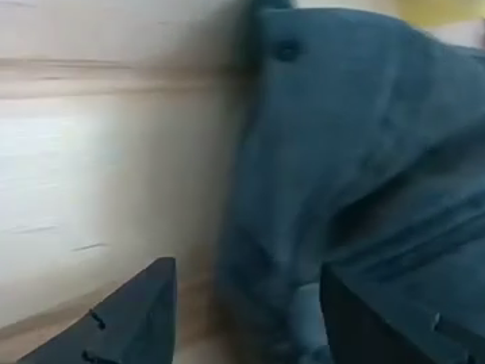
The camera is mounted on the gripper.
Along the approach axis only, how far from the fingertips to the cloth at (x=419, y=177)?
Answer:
Approx. 1.6 inches
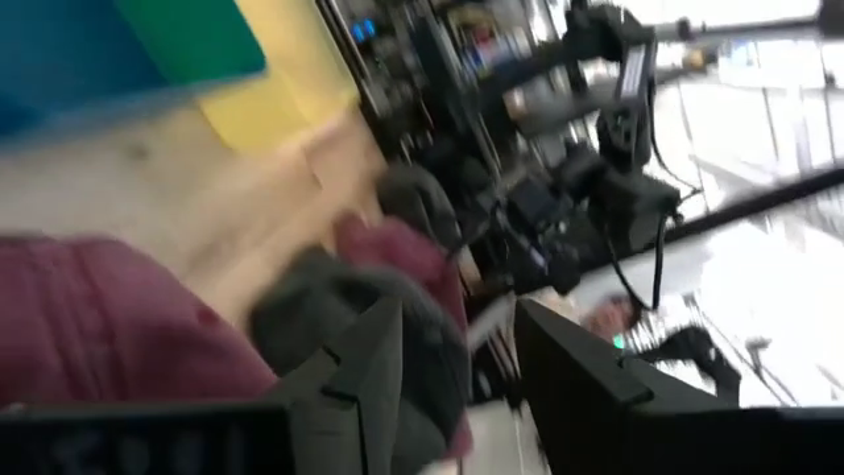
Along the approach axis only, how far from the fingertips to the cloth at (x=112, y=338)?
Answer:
Approx. 0.4 inches
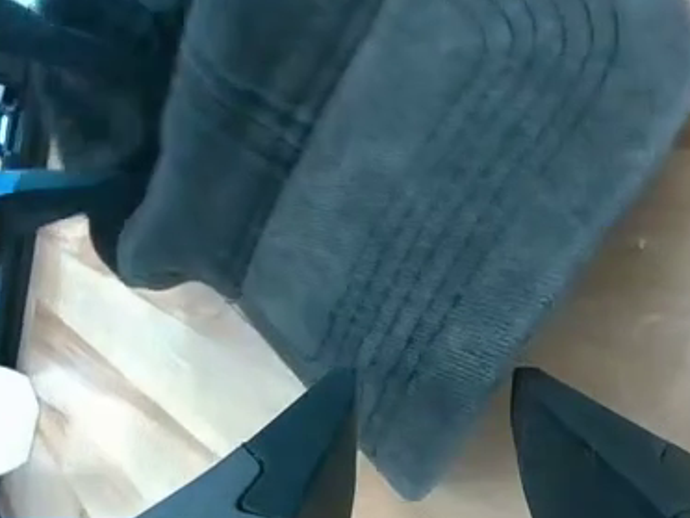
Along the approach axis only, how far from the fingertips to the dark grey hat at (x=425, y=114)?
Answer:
Approx. 1.6 inches
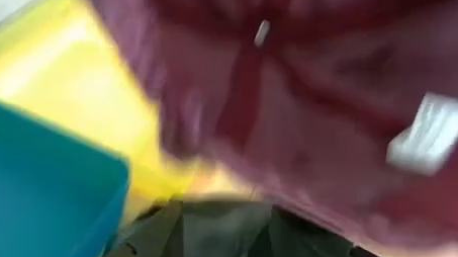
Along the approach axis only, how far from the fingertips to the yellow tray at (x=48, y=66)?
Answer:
Approx. 12.4 inches
